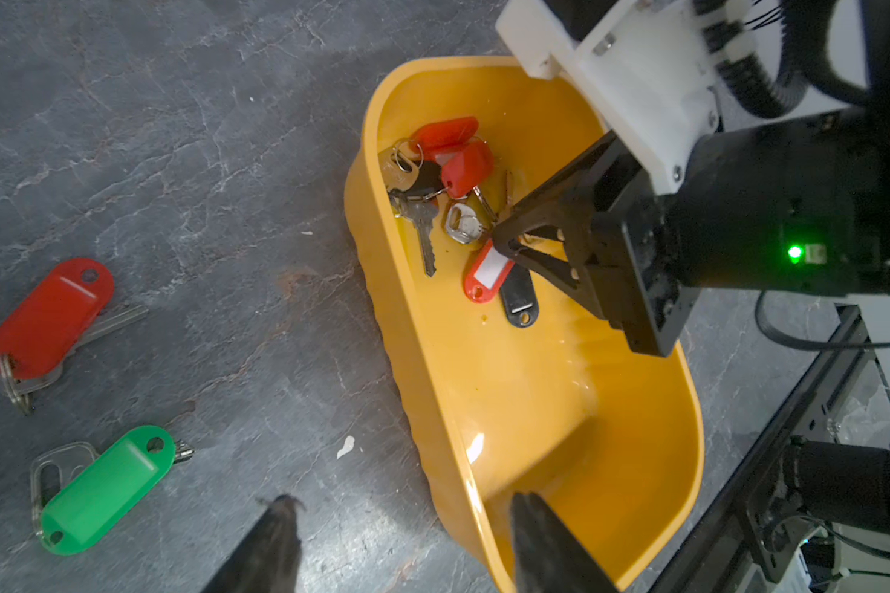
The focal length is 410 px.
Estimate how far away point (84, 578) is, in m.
0.152
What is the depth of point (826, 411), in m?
0.436
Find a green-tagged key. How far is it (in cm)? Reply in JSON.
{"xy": [92, 502], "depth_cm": 15.3}
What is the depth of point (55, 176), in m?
0.170
